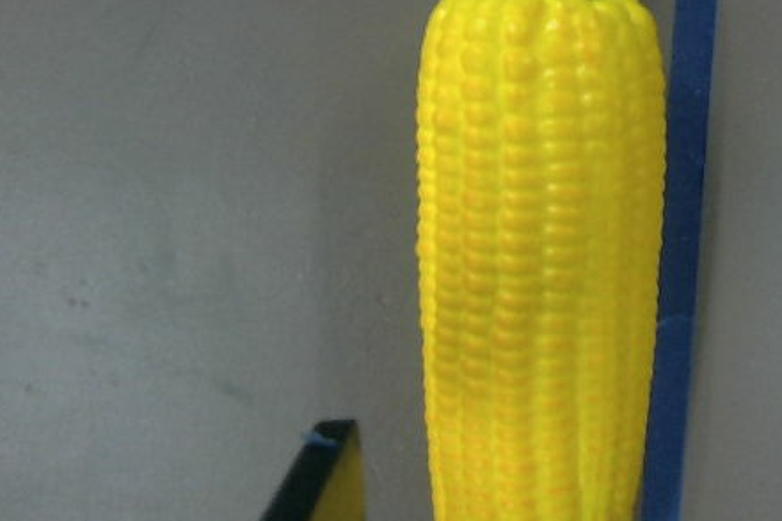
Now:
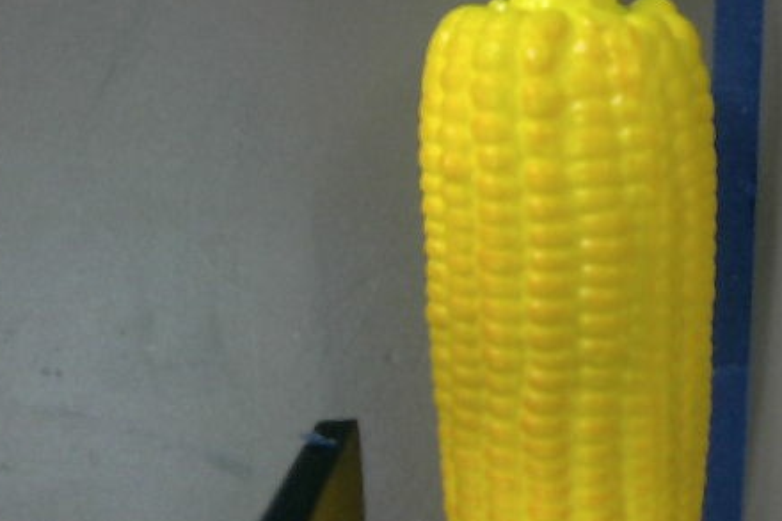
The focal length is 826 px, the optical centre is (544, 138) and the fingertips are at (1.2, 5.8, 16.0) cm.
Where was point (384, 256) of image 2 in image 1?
[380, 208]
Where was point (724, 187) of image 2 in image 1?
[674, 153]
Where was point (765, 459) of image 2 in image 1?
[705, 400]
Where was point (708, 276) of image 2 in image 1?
[655, 226]
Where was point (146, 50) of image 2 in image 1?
[180, 20]
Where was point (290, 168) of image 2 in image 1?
[301, 126]
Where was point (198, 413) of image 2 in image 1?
[208, 343]
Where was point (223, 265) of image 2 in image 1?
[238, 212]
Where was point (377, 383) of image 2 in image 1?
[369, 321]
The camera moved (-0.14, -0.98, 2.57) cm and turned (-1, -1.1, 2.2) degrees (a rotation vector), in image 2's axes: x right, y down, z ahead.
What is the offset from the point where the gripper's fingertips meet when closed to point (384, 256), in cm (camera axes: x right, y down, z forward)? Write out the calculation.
In image 1: (380, 208)
Lens distortion: small
Without the rotation = (380, 208) rotated by (1, 1.1, -2.2) degrees = (399, 199)
Disparity in y = 199 - 256 = -57 px
Pixels from centre = 199 - 138 = 61 px
Depth = (focal length * move down - pixels from centre * move ahead) / disparity = (826 * (-0.98) - 61 * 2.57) / (-57) = (-809.48 - 156.77) / (-57) = -966.25 / (-57) = 17.0 cm
Right of the camera = (x - centre x) * depth / focal length = (384 - 544) * 17.0 / 826 = -3.3 cm
Down from the camera = (y - centre y) * depth / focal length = (256 - 138) * 17.0 / 826 = 2.4 cm
From the fingertips = (right, down, depth) - fingertips = (-3.3, 2.4, 17.0) - (1.2, 5.8, 16.0) = (-4.5, -3.4, 1.0) cm
Between the fingers? no
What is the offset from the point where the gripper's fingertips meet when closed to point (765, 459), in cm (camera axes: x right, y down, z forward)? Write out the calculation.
In image 1: (705, 400)
Lens distortion: small
Without the rotation = (705, 400) rotated by (1, 1.1, -2.2) degrees = (730, 379)
Disparity in y = 379 - 459 = -80 px
Pixels from centre = 379 - 138 = 241 px
Depth = (focal length * move down - pixels from centre * move ahead) / disparity = (826 * (-0.98) - 241 * 2.57) / (-80) = (-809.48 - 619.37) / (-80) = -1428.85 / (-80) = 17.9 cm
Right of the camera = (x - centre x) * depth / focal length = (765 - 544) * 17.9 / 826 = 4.8 cm
Down from the camera = (y - centre y) * depth / focal length = (459 - 138) * 17.9 / 826 = 7.0 cm
From the fingertips = (right, down, depth) - fingertips = (4.8, 7.0, 17.9) - (1.2, 5.8, 16.0) = (3.6, 1.2, 1.9) cm
Between the fingers? no
